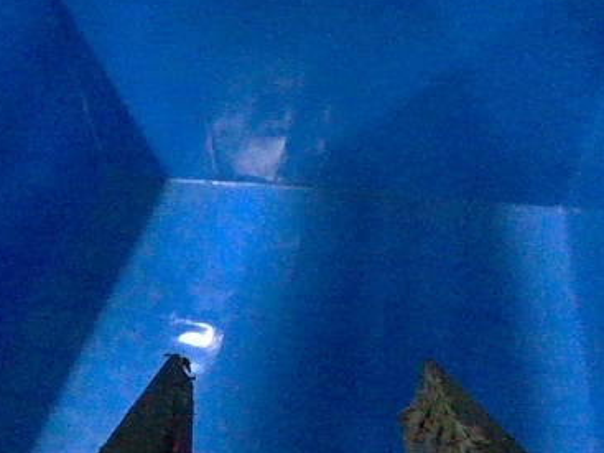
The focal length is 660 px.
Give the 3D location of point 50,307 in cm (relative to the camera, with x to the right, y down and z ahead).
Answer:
(-15.3, 5.0, 39.0)

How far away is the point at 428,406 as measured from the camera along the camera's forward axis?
0.292ft

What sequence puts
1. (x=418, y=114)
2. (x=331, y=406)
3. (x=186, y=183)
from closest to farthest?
(x=331, y=406) → (x=418, y=114) → (x=186, y=183)

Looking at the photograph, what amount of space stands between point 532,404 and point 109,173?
30.8 centimetres

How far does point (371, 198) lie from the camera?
0.438 metres

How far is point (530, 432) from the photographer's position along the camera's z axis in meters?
0.320

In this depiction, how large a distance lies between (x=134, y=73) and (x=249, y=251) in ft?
0.442

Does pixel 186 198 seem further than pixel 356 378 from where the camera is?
Yes

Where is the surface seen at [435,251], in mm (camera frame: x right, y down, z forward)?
(79, 15, 405)

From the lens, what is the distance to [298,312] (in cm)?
37.8

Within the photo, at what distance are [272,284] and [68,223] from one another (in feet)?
0.470

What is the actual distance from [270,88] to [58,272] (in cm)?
17.7

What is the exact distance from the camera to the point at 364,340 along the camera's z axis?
363 millimetres

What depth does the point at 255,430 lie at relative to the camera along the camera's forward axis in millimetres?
326

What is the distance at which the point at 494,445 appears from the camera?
0.079 meters

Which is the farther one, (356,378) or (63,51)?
(63,51)

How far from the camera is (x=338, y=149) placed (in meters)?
0.423
